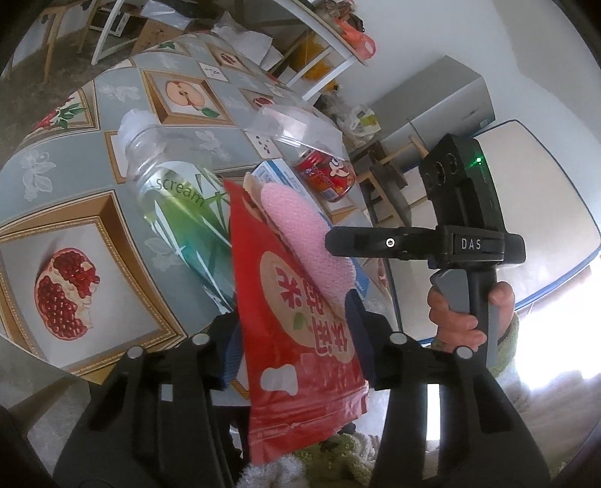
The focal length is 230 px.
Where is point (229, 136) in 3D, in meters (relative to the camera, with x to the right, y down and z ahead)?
(-0.102, -0.143, 0.289)

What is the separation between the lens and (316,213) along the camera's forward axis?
0.500 ft

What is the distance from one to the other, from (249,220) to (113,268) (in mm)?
108

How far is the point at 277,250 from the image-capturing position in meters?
0.136

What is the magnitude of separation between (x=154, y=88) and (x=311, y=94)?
2.774 feet

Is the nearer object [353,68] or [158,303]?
[158,303]

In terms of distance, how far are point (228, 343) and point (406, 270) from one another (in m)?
1.770

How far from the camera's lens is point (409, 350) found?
68 mm

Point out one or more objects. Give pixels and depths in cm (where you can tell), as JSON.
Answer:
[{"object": "red packet", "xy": [300, 337]}, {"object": "green label", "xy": [176, 203], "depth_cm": 12.8}]

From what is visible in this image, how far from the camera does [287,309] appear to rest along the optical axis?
116 mm

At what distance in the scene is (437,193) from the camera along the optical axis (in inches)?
7.37

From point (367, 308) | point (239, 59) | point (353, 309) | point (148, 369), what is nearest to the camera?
point (148, 369)

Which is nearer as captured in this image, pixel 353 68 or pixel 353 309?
pixel 353 309

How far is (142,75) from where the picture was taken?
0.199 m

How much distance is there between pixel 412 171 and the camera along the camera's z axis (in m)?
1.903

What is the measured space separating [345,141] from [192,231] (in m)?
1.716

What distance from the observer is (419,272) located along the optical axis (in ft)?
5.074

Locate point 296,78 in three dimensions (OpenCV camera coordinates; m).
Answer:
(-0.036, -1.045, 1.241)
